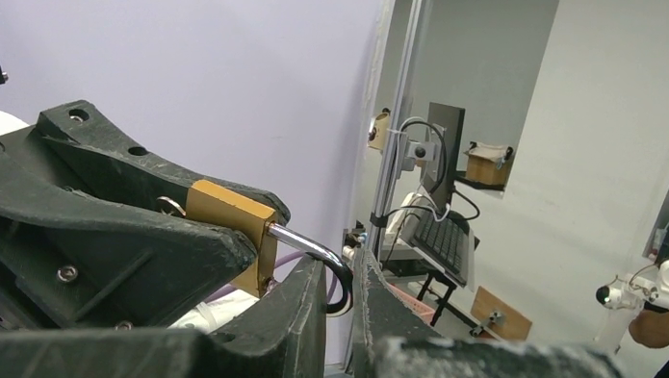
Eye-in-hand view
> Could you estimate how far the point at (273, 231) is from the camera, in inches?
5.2 inches
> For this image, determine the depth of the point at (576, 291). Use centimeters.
222.5 centimeters
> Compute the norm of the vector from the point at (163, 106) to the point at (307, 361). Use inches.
30.5 inches
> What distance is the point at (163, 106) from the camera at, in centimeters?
76.3 centimeters
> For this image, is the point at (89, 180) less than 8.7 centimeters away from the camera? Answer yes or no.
no
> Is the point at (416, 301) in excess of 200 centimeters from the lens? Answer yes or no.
no
